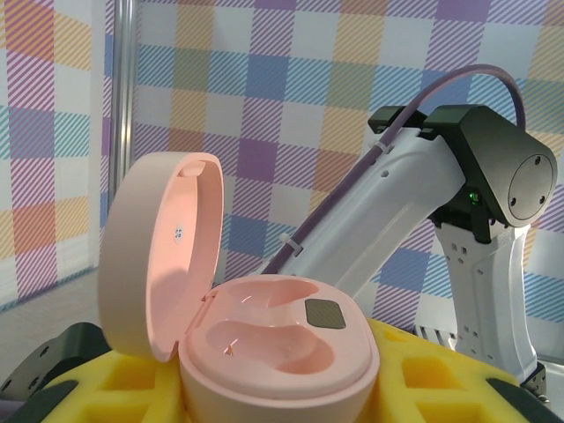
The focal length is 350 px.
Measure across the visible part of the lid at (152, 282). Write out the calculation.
Physical size ≈ 4.0 cm
Opposite edges: (139, 356), (178, 152)
Size in the image = √((178 - 139)² + (356 - 152)²) = 208 px
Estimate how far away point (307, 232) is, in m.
0.240
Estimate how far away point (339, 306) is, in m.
0.085
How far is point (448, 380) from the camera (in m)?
0.067
